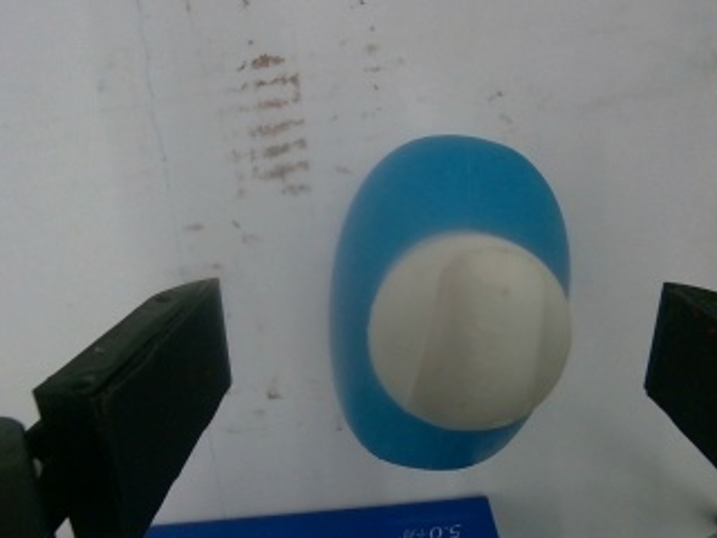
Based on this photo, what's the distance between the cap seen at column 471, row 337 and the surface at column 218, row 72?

roughly 23.7 cm

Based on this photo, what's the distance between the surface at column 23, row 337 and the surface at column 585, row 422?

roughly 32.6 cm

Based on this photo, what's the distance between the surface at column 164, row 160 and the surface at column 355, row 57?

roughly 11.5 cm

